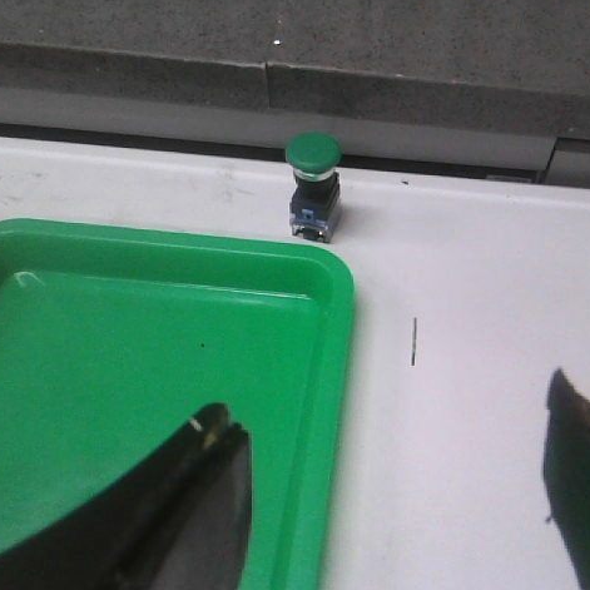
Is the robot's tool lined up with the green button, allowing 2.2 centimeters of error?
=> No.
